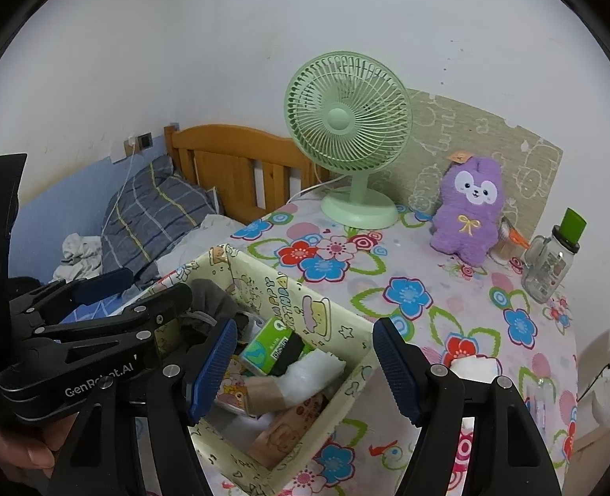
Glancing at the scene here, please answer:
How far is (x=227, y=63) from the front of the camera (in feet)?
2.113

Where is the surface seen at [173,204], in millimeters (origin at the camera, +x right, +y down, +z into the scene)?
(-509, -174, 840)

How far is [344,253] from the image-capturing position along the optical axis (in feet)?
1.326

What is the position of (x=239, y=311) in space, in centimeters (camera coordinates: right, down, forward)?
(-7.4, 7.0, 25.9)

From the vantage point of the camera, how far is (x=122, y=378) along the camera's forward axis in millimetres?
67

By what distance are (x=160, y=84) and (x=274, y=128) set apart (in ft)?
2.816

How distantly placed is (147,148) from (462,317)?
1.421 metres

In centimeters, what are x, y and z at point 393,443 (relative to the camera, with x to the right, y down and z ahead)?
(8.7, 18.9, 16.9)

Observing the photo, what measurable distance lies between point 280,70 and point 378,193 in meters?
0.451

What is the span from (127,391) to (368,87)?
395mm

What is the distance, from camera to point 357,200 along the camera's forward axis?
503 millimetres

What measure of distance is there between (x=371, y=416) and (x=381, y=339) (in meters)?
0.161

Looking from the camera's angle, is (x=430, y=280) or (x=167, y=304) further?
(x=430, y=280)

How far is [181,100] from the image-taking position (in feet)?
2.944

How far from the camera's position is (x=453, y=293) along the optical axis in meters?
0.331

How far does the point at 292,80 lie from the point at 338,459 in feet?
1.668

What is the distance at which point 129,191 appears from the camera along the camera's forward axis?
87.9 centimetres

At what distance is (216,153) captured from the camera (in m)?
0.871

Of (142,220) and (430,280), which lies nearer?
(430,280)

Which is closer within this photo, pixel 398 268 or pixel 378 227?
pixel 398 268

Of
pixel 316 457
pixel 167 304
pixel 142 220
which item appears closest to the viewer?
pixel 167 304

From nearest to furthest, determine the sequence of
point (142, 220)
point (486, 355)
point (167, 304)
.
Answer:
point (167, 304), point (486, 355), point (142, 220)

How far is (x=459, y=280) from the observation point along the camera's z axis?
0.354 m
